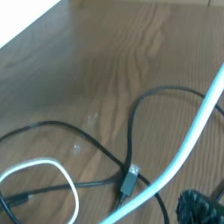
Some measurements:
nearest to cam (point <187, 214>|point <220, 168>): point <187, 214>
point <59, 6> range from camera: 733 millimetres
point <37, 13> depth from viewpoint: 674 millimetres
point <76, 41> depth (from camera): 571 millimetres
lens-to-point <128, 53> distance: 531 millimetres
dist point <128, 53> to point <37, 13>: 323 millimetres
